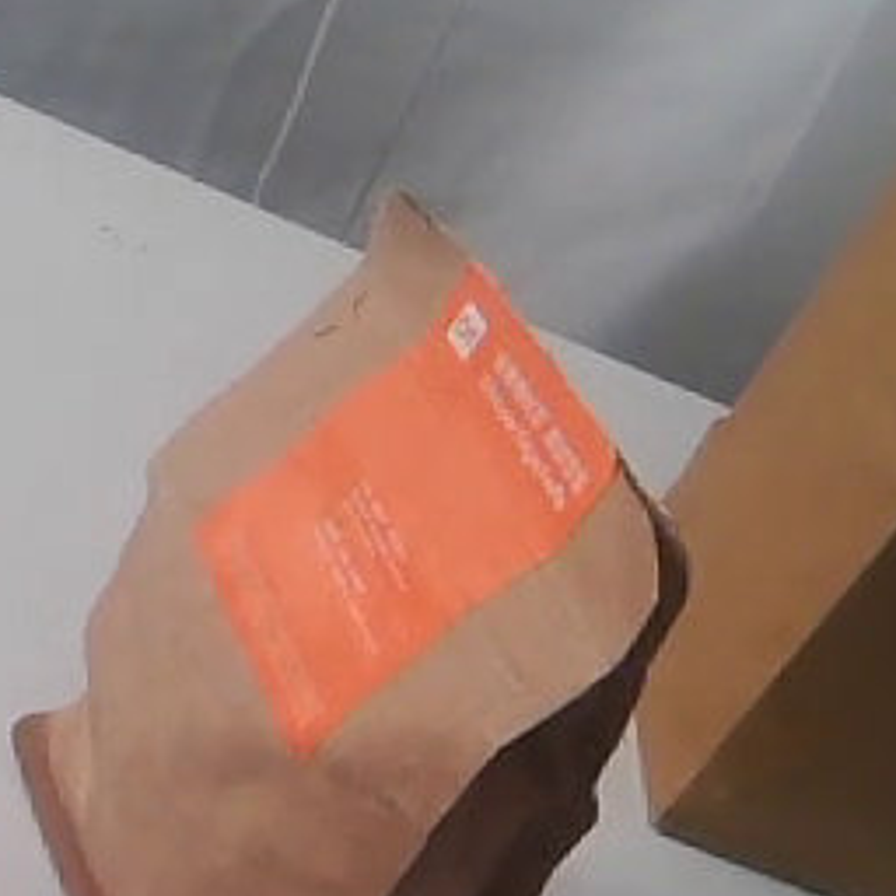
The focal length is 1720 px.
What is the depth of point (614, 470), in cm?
30.8
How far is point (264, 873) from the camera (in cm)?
35.3
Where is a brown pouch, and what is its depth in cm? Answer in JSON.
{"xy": [362, 638], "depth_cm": 33.8}
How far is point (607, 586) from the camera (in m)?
0.302
